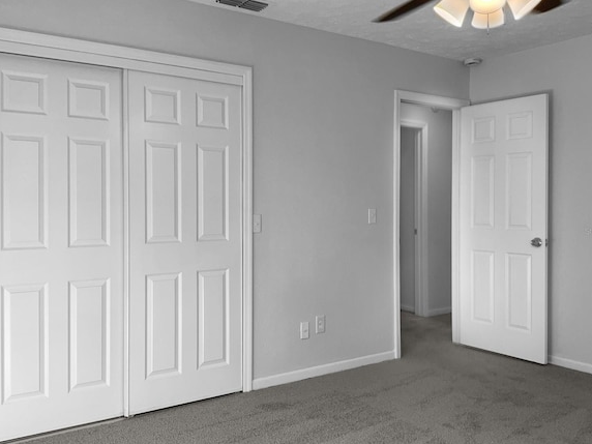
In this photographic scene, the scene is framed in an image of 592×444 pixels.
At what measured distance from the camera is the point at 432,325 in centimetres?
570

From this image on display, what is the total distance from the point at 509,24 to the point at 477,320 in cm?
234

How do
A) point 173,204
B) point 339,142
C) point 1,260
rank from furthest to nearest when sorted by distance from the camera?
point 339,142 > point 173,204 > point 1,260

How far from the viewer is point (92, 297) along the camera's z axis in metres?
3.11

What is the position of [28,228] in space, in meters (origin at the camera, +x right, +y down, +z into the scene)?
(-1.39, 0.03, 2.92)

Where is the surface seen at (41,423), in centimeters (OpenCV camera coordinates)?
(-135, 107, 297)

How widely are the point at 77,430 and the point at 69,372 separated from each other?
12.3 inches

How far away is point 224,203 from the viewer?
357cm

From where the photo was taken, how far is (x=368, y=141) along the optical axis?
4.26 meters

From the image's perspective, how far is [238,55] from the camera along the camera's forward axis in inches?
143

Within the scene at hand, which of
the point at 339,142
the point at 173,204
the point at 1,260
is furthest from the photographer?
the point at 339,142

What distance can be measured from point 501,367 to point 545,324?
18.9 inches

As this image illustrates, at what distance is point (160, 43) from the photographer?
332 cm

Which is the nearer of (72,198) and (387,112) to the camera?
(72,198)

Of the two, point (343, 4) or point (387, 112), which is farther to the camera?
point (387, 112)

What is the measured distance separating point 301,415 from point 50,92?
2249 mm

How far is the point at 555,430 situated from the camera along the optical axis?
3.01 m

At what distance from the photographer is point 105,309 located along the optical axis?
316cm

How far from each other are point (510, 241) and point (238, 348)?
2344mm

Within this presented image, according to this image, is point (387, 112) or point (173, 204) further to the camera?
point (387, 112)

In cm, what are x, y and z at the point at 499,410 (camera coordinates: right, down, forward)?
(120, 111, 331)

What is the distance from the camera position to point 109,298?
125 inches

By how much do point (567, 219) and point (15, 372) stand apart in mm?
3844
